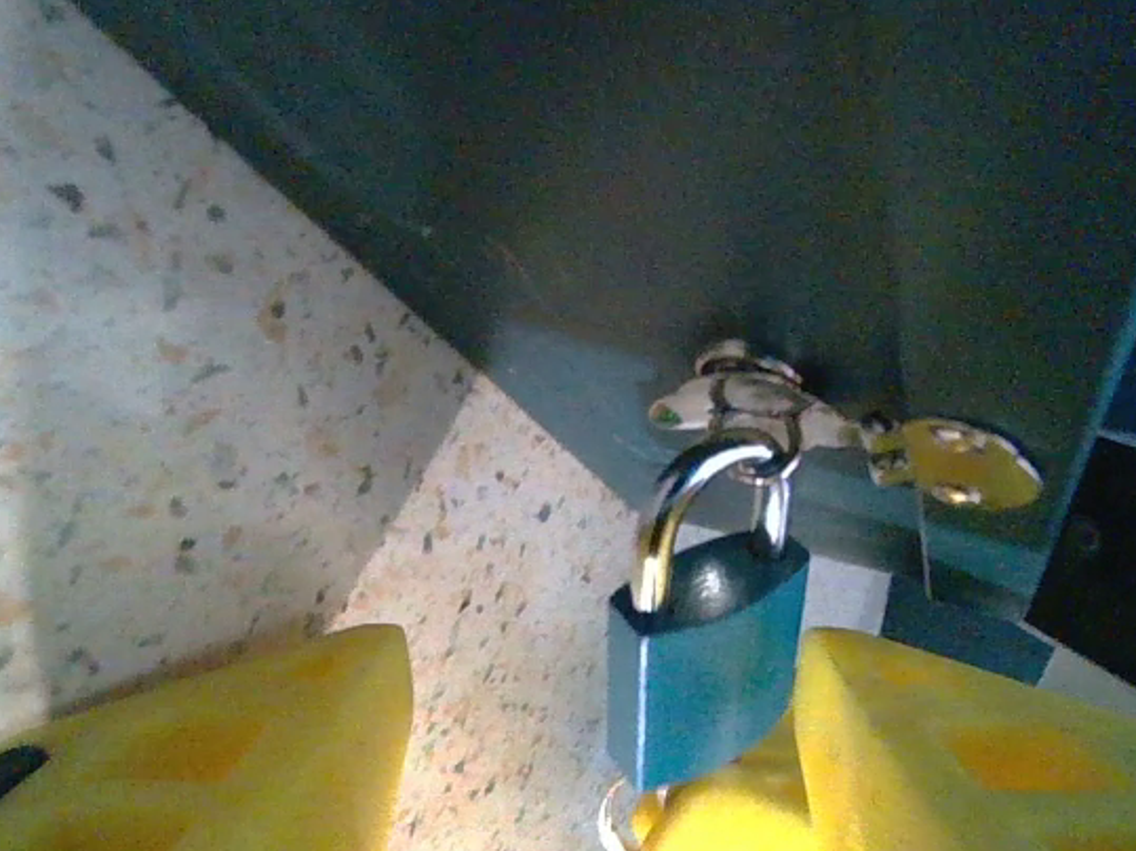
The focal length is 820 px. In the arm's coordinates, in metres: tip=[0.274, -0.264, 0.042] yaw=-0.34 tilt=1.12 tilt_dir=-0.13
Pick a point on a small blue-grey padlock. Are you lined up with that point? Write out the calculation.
Small blue-grey padlock: pixel (707, 662)
Where the gripper would land if lowered straight down: (387, 598)
Offset right in the picture ~ 0.003 m
Offset up in the picture ~ 0.002 m
Picture right, in the arm's axes = (cos(yaw), sin(yaw)) = (cos(-0.34), sin(-0.34)) = (0.943, -0.333)
Picture up, in the arm's axes = (-sin(yaw), cos(yaw)) = (0.333, 0.943)
Move = offset right * picture right + offset up * picture up = 0.003 * (0.943, -0.333) + 0.002 * (0.333, 0.943) = (0.003, 0.001) m
Goal = tip + move = (0.274, -0.264) + (0.003, 0.001) = (0.277, -0.263) m
Length of the move = sqrt(0.003**2 + 0.001**2) = 0.003 m
Lined up (within 0.02 m)? 0.003 < 0.02, so yes
